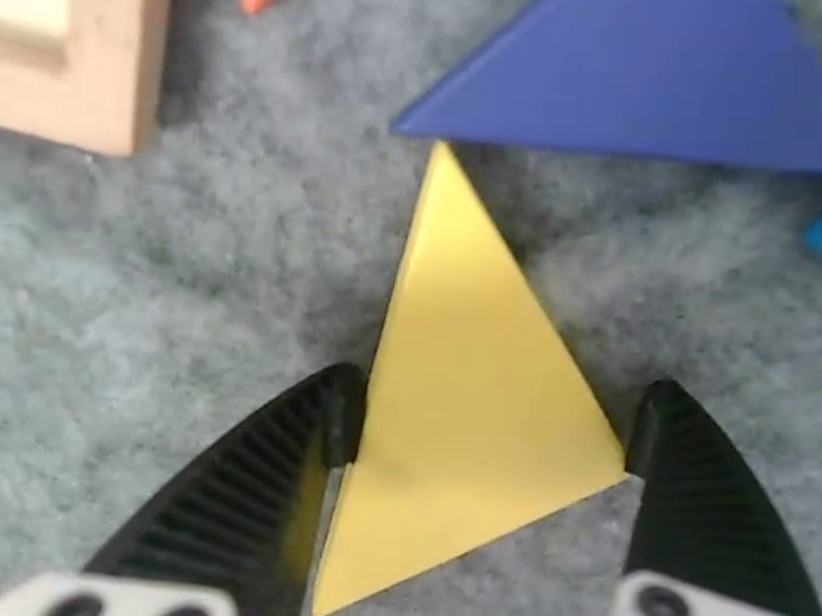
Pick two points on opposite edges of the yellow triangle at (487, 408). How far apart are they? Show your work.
Physical size: about 4.4 cm
Opposite edges: (371, 377), (619, 444)
Size in the image = sqrt((619 - 371)^2 + (444 - 377)^2) = 257 px
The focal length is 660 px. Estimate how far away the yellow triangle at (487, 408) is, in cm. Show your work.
Depth = focal length * physical size / size in the image = 660 * 4.4 / 257 = 11.3 cm
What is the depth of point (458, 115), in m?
0.084
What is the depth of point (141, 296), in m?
0.109
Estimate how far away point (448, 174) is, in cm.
9.4
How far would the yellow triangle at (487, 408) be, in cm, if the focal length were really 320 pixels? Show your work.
Depth = focal length * physical size / size in the image = 320 * 4.4 / 257 = 5.5 cm
